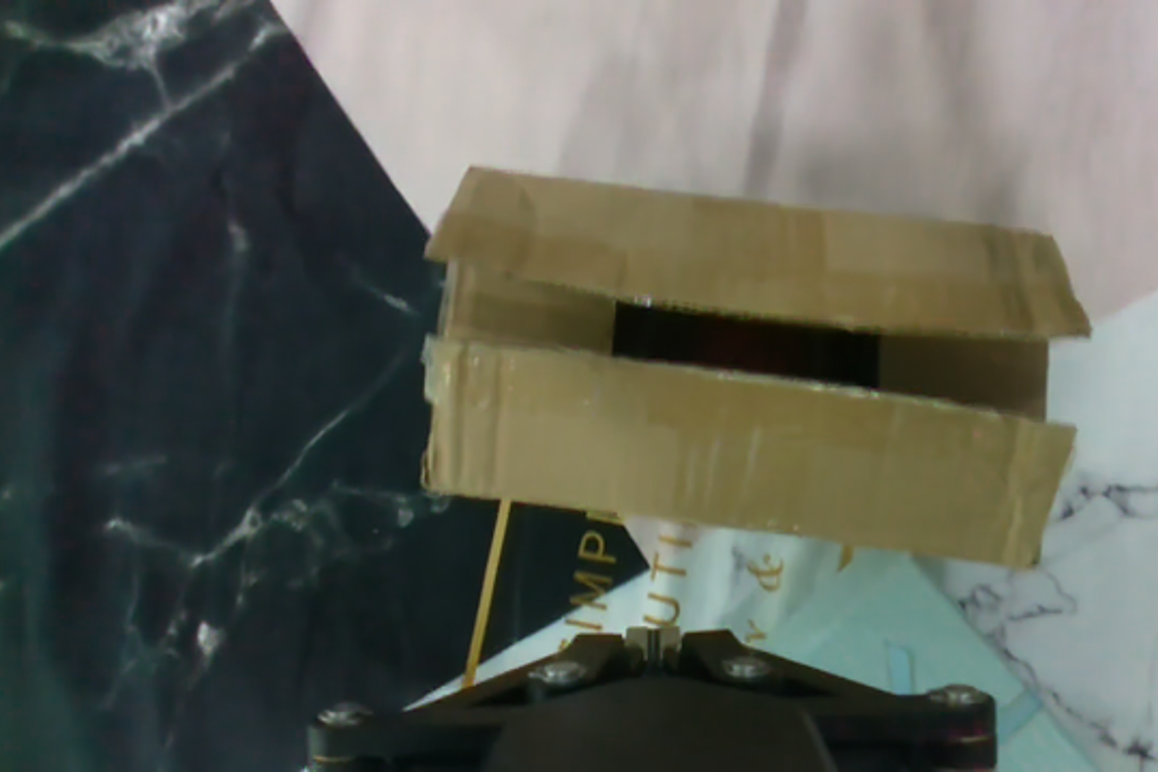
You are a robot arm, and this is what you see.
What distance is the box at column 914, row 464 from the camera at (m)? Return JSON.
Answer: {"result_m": 0.328}
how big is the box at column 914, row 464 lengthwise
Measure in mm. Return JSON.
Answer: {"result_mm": 213}
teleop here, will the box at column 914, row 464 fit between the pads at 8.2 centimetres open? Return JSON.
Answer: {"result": false}
